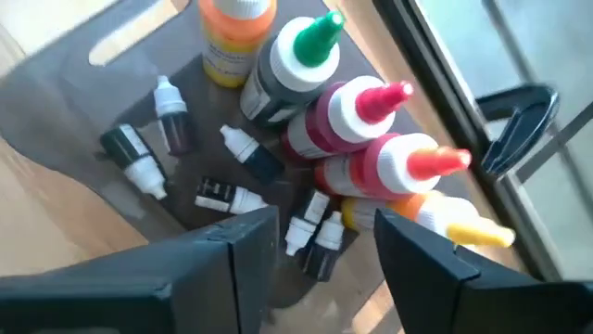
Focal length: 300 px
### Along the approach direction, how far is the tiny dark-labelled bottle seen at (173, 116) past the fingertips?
3.7 in along the approach axis.

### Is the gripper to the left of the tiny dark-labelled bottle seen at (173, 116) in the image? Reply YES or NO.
NO.

